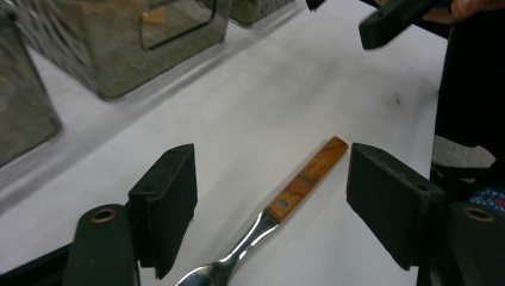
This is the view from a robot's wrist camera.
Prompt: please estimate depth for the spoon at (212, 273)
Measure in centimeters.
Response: Roughly 13.7 centimeters

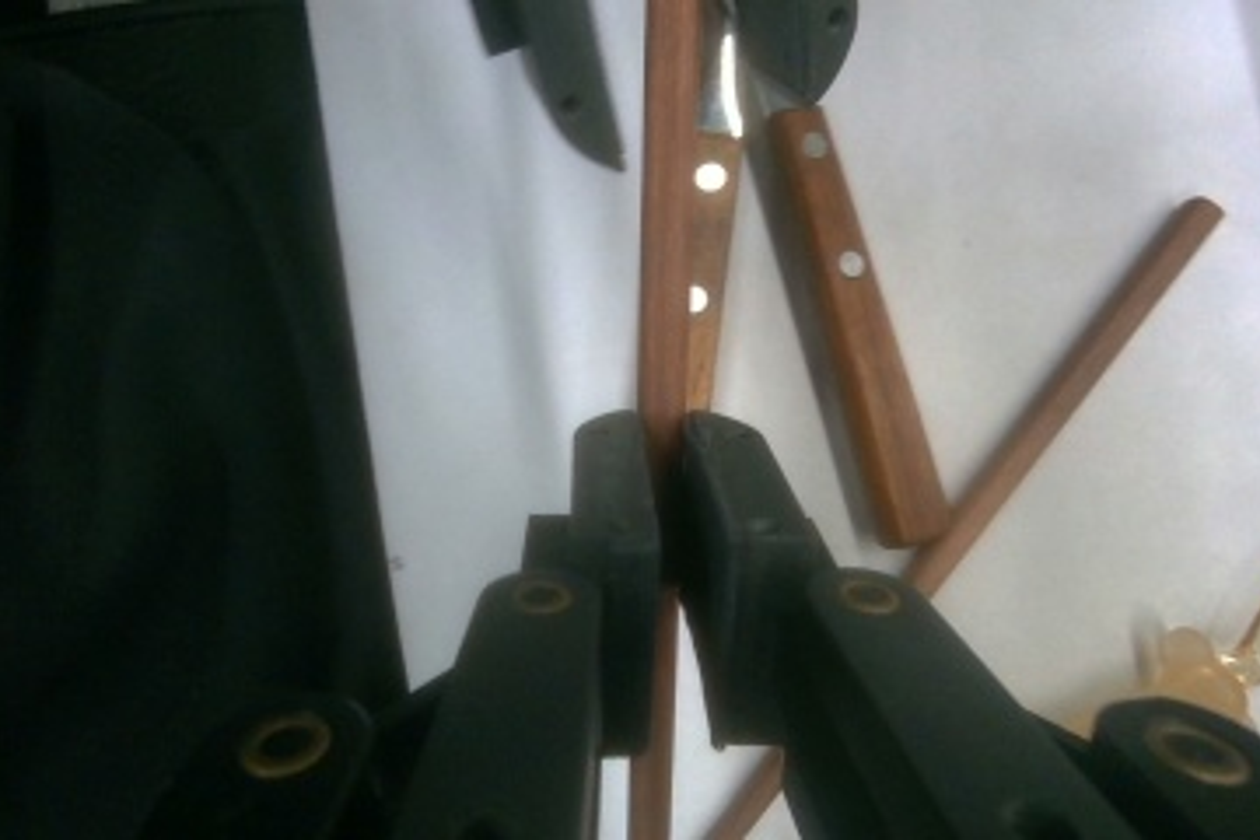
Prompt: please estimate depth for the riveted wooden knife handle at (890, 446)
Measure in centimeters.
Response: Roughly 16.3 centimeters

